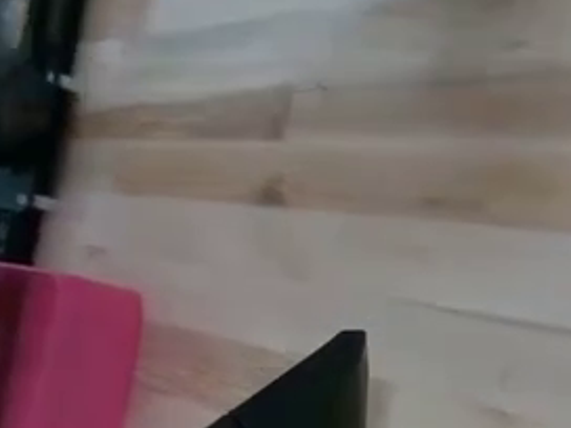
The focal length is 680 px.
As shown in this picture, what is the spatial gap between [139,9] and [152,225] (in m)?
0.192

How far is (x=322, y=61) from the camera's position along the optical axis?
17.29 inches

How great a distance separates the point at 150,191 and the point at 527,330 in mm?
329

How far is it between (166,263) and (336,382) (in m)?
0.440

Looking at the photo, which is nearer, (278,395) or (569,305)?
(278,395)

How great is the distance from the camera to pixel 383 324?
1.201ft

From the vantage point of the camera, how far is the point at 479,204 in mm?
336

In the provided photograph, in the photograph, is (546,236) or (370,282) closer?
(546,236)

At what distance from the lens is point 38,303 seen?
0.607 metres

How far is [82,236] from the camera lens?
601mm

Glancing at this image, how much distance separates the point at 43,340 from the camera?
59.6 cm

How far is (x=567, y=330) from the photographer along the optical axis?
29.0 cm

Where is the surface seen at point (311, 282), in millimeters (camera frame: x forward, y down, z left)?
(409, 41, -17)

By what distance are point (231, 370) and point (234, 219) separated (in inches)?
3.89

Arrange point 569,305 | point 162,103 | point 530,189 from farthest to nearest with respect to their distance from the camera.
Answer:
point 162,103
point 530,189
point 569,305

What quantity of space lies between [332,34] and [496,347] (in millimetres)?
225

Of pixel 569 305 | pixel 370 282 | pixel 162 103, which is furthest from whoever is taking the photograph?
pixel 162 103

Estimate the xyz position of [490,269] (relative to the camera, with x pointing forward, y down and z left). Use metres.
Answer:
(0.325, 0.027, -0.100)

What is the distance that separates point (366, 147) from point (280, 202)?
7.3 centimetres

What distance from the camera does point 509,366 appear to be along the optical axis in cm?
30.8

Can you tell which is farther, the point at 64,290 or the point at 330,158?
the point at 64,290

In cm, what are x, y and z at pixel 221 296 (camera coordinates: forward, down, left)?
(46.4, 5.5, 4.0)

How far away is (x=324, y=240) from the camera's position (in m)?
0.408
